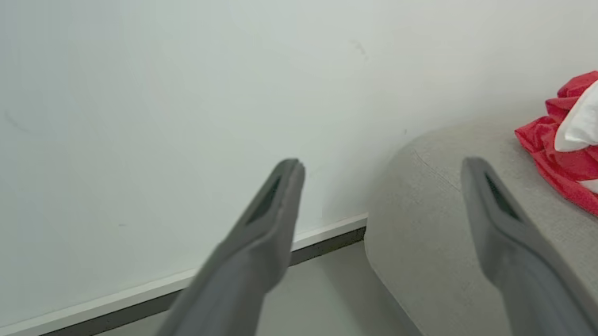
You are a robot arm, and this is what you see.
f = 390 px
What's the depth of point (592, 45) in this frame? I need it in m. 0.843 metres
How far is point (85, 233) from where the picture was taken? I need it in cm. 58.3 centimetres
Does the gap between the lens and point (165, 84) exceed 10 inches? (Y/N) Y
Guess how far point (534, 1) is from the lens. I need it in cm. 68.5 centimetres
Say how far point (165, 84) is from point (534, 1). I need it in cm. 69.6 centimetres
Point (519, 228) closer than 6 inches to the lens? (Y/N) Y
